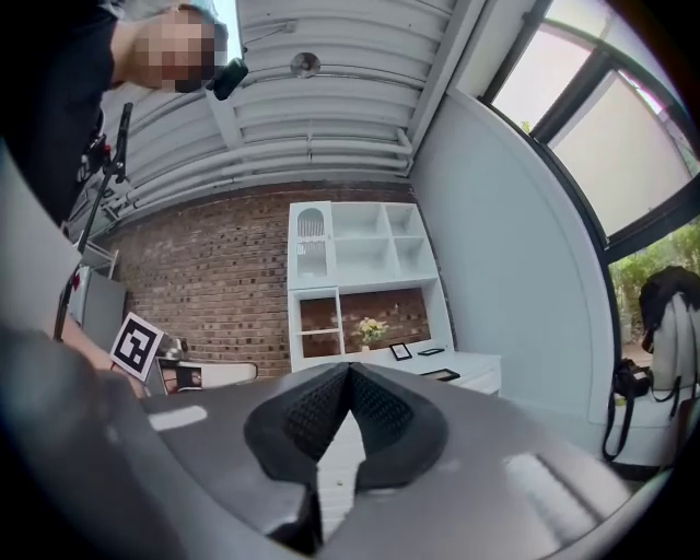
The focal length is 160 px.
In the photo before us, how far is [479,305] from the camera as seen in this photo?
39.56 inches

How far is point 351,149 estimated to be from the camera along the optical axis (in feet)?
4.451

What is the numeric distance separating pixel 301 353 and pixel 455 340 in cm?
123.7

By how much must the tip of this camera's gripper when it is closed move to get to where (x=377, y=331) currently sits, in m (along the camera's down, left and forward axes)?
(0.265, -0.173, 0.880)

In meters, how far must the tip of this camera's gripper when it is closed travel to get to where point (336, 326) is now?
1.099

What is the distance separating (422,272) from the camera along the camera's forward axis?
3.904 ft

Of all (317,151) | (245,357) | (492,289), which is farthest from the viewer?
(317,151)

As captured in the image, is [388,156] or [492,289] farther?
[388,156]

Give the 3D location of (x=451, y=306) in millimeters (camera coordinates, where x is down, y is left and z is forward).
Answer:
(231, -877, 1311)

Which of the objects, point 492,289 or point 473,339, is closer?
point 492,289

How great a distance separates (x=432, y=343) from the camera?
110.7 centimetres

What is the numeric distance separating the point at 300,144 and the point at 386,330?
169.1 centimetres

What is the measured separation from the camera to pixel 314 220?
1062 millimetres

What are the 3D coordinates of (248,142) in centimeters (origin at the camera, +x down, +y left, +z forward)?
(-145.0, 107.3, 127.5)

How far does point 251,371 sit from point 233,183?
203.1cm

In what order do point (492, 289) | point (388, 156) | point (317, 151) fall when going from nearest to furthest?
point (492, 289), point (317, 151), point (388, 156)

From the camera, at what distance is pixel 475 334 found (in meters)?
1.041

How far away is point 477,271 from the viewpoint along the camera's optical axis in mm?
1012

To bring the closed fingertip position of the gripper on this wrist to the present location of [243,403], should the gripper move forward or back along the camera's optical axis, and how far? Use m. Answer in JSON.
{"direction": "back", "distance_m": 0.054}

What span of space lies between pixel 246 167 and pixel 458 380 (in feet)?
6.946

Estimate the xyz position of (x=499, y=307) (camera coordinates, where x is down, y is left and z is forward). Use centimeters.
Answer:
(17.5, -94.5, 84.0)

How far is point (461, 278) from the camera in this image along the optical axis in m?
1.185

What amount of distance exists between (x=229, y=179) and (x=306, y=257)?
4.382 ft

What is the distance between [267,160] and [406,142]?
133.8cm

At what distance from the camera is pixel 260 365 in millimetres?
1025

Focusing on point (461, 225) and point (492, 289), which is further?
point (461, 225)

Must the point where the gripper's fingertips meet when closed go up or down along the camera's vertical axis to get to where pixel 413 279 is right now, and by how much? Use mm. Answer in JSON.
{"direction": "up", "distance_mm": 59}
